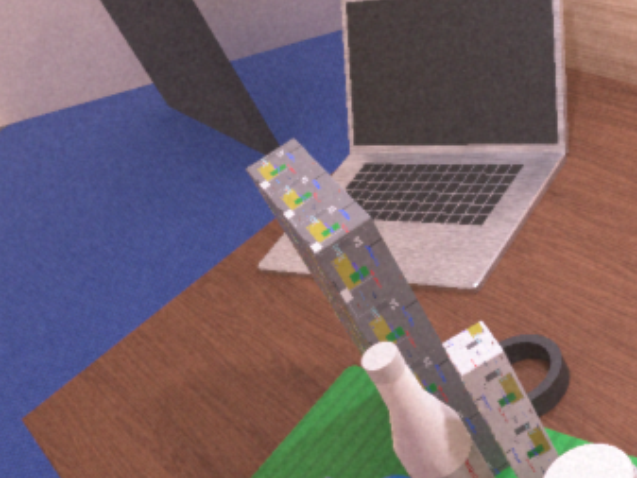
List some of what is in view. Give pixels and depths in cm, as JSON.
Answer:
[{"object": "box", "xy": [363, 278], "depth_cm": 94.5}]

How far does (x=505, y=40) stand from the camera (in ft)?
4.75

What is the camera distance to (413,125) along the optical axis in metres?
1.57

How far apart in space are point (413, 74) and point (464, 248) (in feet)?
1.02

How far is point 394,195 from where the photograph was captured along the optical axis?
4.969 ft

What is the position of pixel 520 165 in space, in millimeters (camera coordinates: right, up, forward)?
(250, 91, 1432)

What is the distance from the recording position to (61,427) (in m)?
1.48

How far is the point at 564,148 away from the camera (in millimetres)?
1411

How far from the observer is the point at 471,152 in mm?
1509

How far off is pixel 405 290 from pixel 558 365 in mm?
234

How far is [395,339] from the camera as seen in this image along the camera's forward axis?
0.98 m

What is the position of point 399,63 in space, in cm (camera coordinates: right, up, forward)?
(11.0, 23.8, 157.2)

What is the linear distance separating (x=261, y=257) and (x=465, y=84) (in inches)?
14.03

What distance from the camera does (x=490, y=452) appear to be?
106.5cm
